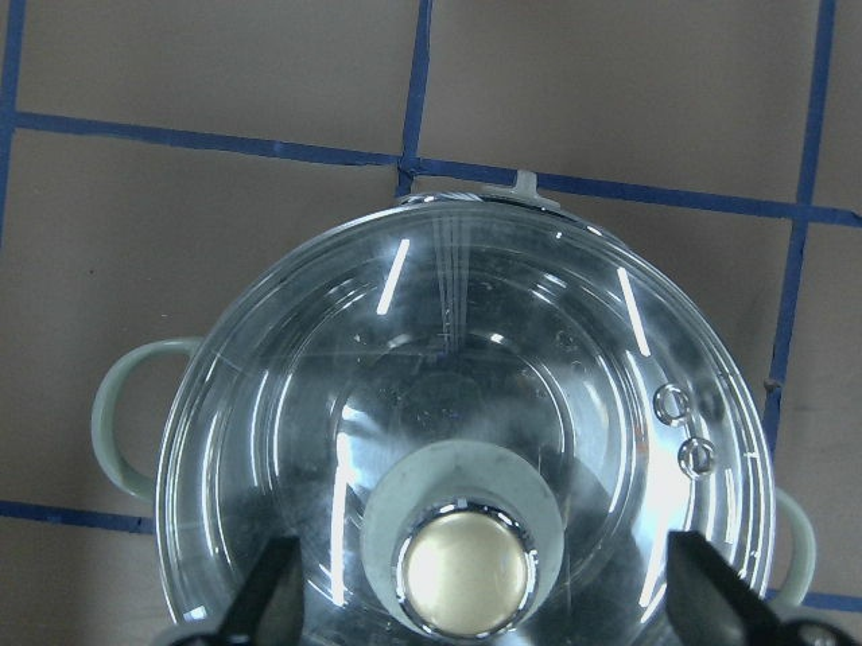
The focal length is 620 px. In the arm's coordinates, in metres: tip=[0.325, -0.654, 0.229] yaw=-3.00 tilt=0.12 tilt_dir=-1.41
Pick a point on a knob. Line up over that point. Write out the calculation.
Knob: at (465, 572)
Going straight down, the gripper lands at: (475, 520)
Offset right in the image ≈ -0.003 m
Offset up in the image ≈ -0.016 m
Image right, in the arm's axes = (cos(yaw), sin(yaw)) = (cos(-3.00), sin(-3.00)) = (-0.990, -0.141)
Image up, in the arm's axes = (-sin(yaw), cos(yaw)) = (0.141, -0.990)
Move = offset right * image right + offset up * image up = -0.003 * (-0.990, -0.141) + (-0.016) * (0.141, -0.990) = (0.001, 0.016) m
Target = tip + move = (0.325, -0.654) + (0.001, 0.016) = (0.326, -0.638) m
Distance to move = sqrt(0.001^2 + 0.016^2) = 0.016 m
Lined up already (within 0.02 m)? 0.016 < 0.02, so yes
